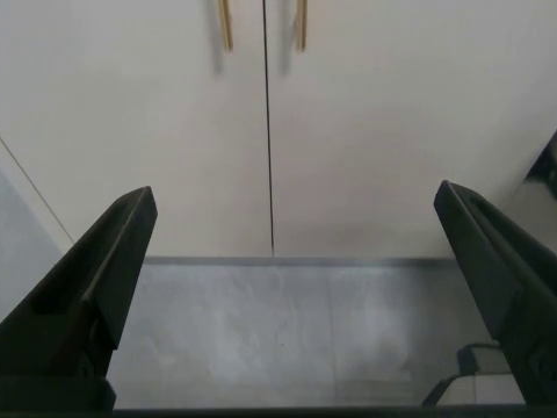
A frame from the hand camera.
Operator: Tell me the distance from the viewpoint to the spot at [38, 172].
Robot: Measured from the camera, the spot at [38, 172] is 629mm away.
Operator: Farther one, the spot at [163, 258] or the spot at [136, 144]?
Robot: When the spot at [163, 258] and the spot at [136, 144] are compared by camera distance, the farther is the spot at [163, 258].
Operator: Is it more than 2000mm from the camera to the spot at [259, 303]?
Robot: no
Operator: Judge whether the spot at [303, 260] lies more than 2000mm away from the camera.
Robot: no
Operator: is the spot at [267, 256] closer than 1000mm to the camera
Robot: yes
Operator: Give me the range from the camera to the spot at [323, 249].
Robot: Seen from the camera, the spot at [323, 249] lies at a depth of 802mm.
Operator: Find the real distance, not the image one, between the spot at [267, 256] and the spot at [163, 258].
Robot: Straight-line distance, the spot at [267, 256] to the spot at [163, 258]: 301mm.
Operator: Give an estimate of the distance between the spot at [259, 303] and the spot at [303, 260].
Robot: A straight line from the spot at [259, 303] to the spot at [303, 260] would be 155mm long.
